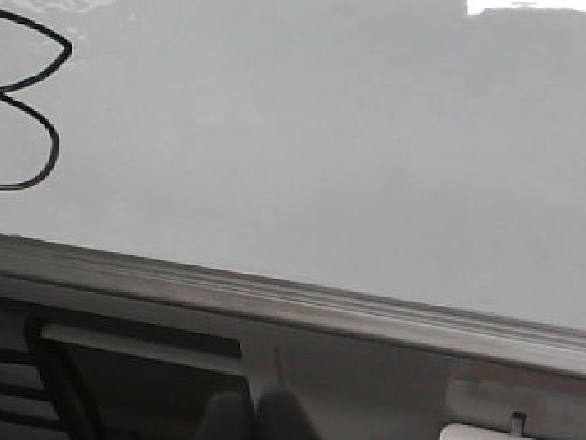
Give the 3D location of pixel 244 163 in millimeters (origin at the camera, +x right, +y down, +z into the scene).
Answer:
(-21, -24, 349)

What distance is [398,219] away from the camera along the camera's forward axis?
13.23 inches

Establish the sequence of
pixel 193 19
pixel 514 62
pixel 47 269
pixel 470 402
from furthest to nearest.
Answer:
pixel 470 402
pixel 47 269
pixel 193 19
pixel 514 62

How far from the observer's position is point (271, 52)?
0.33m

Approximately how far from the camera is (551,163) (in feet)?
1.03

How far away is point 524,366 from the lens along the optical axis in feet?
1.09

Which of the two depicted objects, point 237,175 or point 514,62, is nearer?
point 514,62

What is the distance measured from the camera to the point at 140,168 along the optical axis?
36.4 cm

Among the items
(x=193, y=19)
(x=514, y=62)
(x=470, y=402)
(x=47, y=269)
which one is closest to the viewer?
(x=514, y=62)

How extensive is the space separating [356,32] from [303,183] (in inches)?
2.56

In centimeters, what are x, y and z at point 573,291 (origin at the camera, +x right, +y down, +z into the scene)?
(10.8, 2.8, 32.4)

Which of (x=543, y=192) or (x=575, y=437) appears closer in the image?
(x=543, y=192)

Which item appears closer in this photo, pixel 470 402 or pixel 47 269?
pixel 47 269

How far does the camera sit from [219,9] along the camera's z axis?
13.22 inches

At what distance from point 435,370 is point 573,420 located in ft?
0.37

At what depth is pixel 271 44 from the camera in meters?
0.33

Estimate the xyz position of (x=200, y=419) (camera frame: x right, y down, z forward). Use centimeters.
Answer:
(-6.2, 13.3, 54.6)

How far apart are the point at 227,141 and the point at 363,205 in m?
0.06

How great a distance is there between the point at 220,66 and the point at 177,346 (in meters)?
0.20

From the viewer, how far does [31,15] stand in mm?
362

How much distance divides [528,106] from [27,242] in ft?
0.78

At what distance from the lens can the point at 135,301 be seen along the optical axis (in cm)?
38.2

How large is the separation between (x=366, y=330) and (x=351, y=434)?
0.17m
